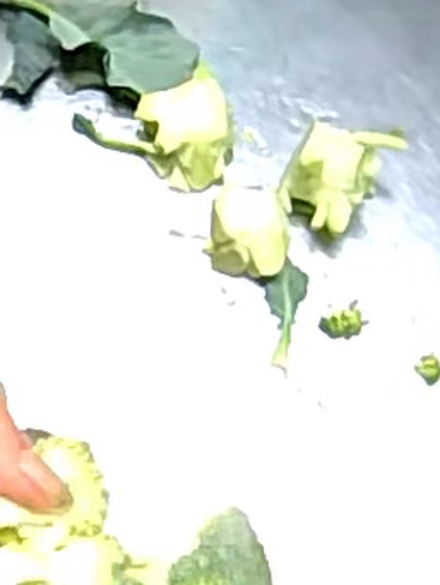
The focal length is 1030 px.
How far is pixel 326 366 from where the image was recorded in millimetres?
487

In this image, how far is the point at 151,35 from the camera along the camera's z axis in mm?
528

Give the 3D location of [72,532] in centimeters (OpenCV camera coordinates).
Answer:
(-4.3, 7.0, 31.1)

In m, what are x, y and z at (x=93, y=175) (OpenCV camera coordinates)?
(-0.064, -0.059, 0.515)

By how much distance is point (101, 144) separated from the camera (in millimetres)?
518

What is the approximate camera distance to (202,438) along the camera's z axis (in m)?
0.481

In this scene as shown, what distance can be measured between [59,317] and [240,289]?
0.290ft

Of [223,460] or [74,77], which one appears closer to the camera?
[223,460]

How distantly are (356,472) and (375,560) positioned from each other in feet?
0.120

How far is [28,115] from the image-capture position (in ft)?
1.702

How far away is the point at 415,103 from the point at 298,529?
22.3 centimetres

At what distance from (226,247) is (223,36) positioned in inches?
5.32

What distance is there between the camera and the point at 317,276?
50.5 centimetres

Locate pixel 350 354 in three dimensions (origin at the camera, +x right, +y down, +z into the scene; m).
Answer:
(0.060, 0.028, 0.489)

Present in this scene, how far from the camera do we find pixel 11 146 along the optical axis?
0.517 m

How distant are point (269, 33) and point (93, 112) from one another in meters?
0.109

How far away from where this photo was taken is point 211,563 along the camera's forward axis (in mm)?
400

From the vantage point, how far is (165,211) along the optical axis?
0.507 m

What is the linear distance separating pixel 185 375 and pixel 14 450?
7.85 inches
